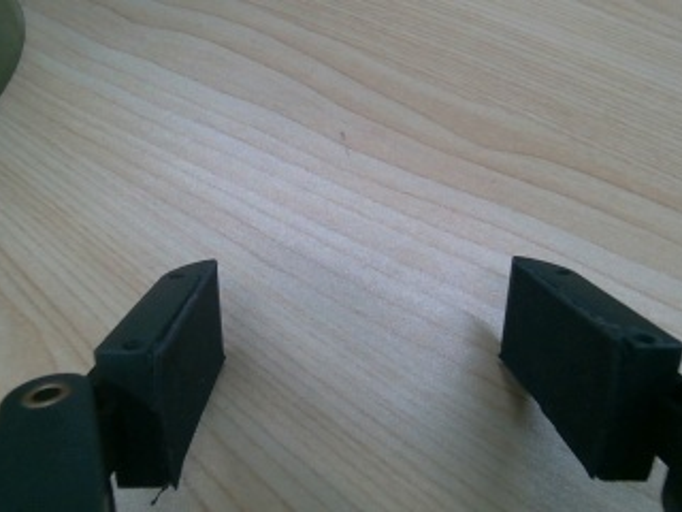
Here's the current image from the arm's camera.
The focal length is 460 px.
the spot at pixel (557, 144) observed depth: 14 centimeters.
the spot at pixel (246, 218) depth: 12 centimeters.
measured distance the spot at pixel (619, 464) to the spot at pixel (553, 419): 1 centimeter.
